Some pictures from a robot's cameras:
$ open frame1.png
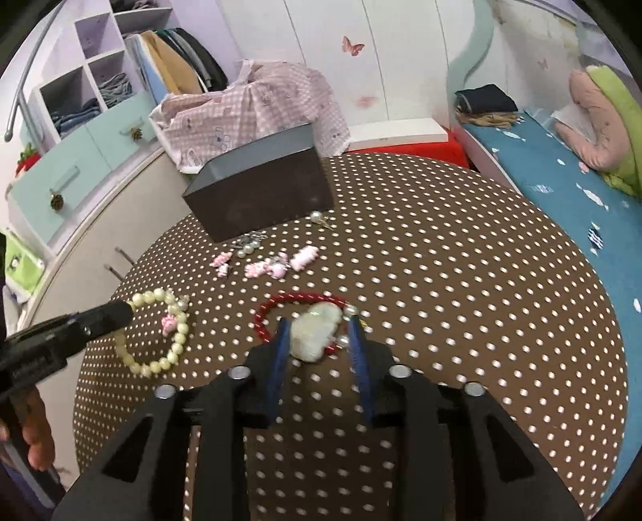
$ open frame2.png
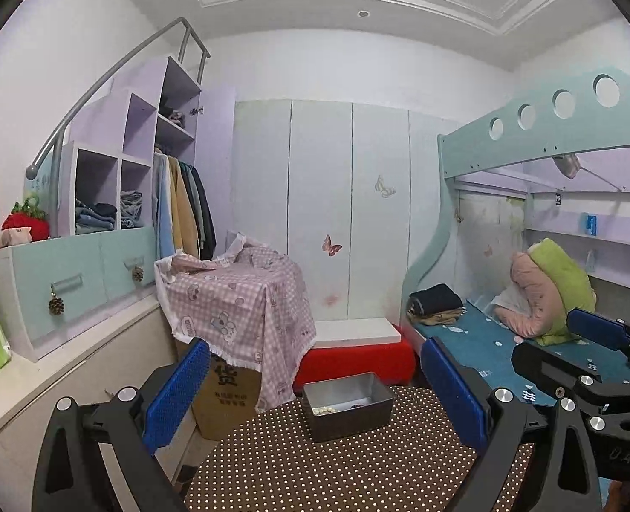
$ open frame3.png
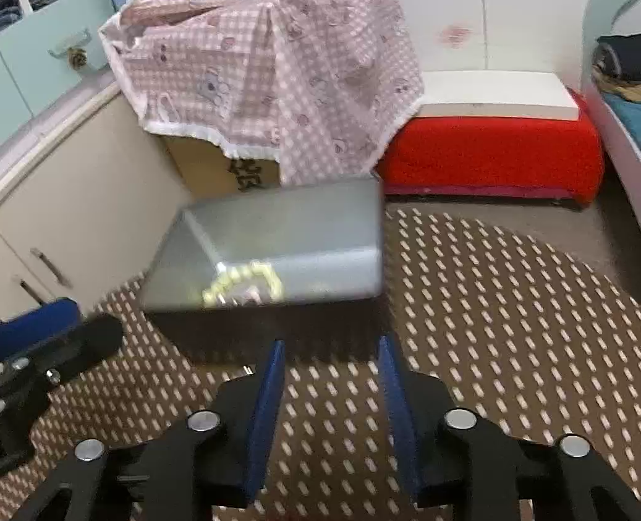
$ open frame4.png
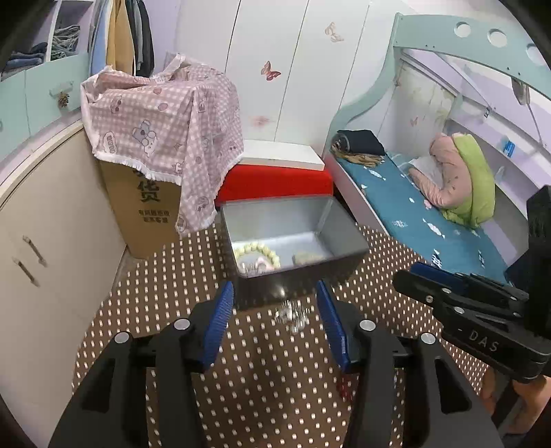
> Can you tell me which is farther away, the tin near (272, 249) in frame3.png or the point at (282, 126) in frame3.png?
Probably the point at (282, 126) in frame3.png.
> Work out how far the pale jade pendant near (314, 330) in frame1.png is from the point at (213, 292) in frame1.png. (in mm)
Around 115 mm.
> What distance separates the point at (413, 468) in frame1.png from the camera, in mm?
40 mm.
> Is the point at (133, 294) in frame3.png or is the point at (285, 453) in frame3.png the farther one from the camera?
The point at (133, 294) in frame3.png is farther.
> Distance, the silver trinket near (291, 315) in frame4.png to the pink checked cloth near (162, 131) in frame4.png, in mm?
roughly 631 mm
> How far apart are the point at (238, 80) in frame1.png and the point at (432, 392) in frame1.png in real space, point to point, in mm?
About 1476 mm apart.
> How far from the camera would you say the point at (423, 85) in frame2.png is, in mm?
Somewhere near 1548 mm.
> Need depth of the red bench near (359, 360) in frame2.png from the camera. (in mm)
It's 1402 mm away.
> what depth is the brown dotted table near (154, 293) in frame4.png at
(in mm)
Roughly 200 mm.
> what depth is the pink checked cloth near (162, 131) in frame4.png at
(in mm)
It's about 536 mm away.
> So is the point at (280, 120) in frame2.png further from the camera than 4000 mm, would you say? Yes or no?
no
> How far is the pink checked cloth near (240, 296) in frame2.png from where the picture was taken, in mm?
It's 910 mm away.
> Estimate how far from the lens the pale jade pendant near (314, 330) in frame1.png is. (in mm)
The depth is 146 mm.
